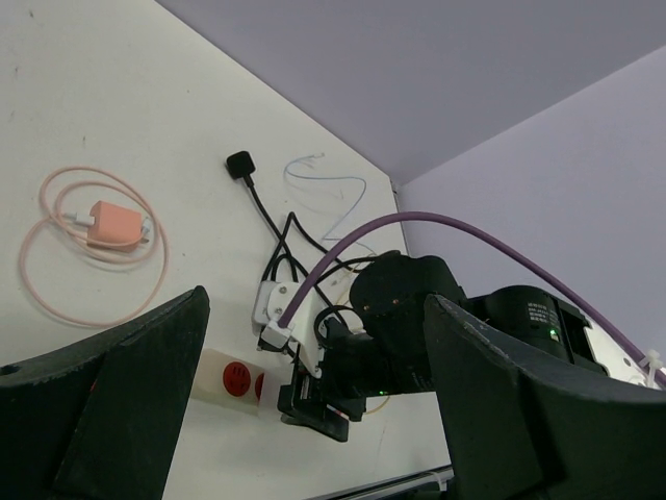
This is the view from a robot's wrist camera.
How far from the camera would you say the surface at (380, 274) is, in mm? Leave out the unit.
296
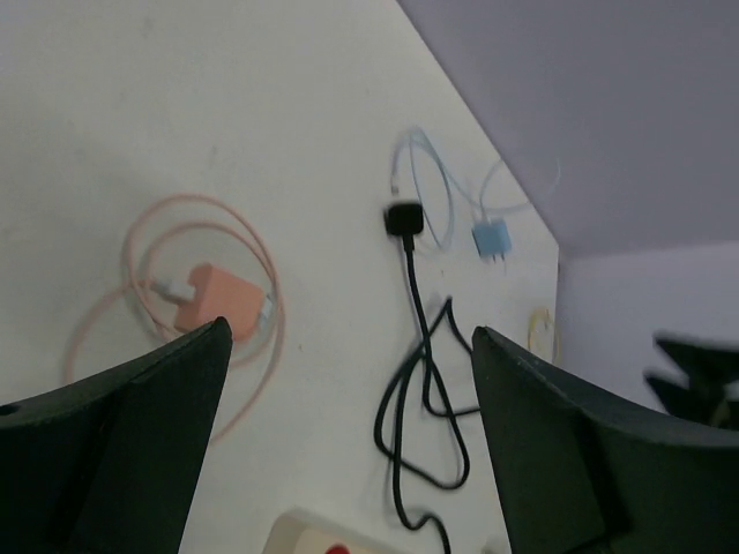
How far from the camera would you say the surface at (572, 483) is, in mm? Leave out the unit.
77
